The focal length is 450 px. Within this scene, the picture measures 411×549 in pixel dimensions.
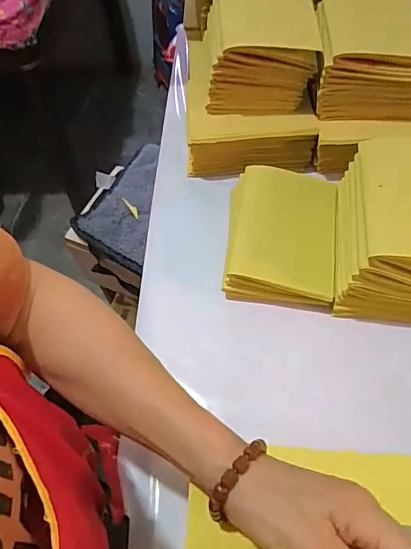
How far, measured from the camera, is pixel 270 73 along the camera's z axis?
531mm

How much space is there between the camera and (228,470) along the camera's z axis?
257 mm

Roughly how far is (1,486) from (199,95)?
535mm

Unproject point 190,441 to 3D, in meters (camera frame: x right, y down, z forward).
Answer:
(-0.009, 0.099, 0.273)

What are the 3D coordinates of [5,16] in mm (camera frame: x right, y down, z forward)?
(-501, -647, 1087)

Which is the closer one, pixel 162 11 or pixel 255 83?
pixel 255 83

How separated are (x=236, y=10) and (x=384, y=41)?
0.693 feet

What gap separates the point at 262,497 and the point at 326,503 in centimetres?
3.3

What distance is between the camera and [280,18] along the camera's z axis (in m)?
0.64

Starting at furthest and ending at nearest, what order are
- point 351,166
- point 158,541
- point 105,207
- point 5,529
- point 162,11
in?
1. point 162,11
2. point 105,207
3. point 351,166
4. point 158,541
5. point 5,529

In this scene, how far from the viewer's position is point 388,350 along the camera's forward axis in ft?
2.56

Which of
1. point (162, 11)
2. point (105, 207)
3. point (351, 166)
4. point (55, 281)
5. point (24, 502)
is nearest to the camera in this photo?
point (24, 502)

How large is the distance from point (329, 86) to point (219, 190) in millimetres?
194

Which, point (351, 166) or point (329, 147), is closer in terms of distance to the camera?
point (351, 166)

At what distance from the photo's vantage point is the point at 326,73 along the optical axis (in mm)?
521

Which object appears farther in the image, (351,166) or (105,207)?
(105,207)

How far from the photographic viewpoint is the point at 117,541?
369 mm

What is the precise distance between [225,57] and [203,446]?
1.394 feet

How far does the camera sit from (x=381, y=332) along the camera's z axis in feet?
2.59

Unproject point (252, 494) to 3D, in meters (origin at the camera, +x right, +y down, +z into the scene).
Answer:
(0.026, 0.119, 0.251)

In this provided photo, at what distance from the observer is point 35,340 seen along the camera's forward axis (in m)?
0.32

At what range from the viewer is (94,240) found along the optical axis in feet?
2.68

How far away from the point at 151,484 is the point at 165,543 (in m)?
0.05
